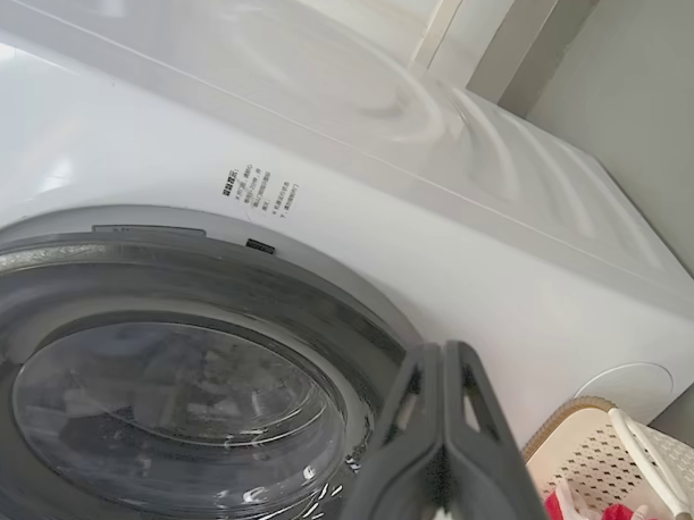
The camera's distance to the spot at x=609, y=376 comes out to 50.9 cm.
The spot at x=568, y=421 is at a depth of 52.4 cm.
The real-world distance between the spot at x=329, y=362 and the spot at x=568, y=421 is approximately 25.8 cm.
The spot at x=559, y=209 is at a depth of 56.6 cm.
The camera sees the spot at x=329, y=362 at a depth of 44.5 cm.
Comparing how far the spot at x=439, y=296 and the spot at x=214, y=135 are from the camera, the farther is the spot at x=439, y=296.
Along the camera's viewing axis, the spot at x=67, y=202 is 41.1 cm out.
The spot at x=439, y=296 and the spot at x=214, y=135 are 20.4 cm apart.
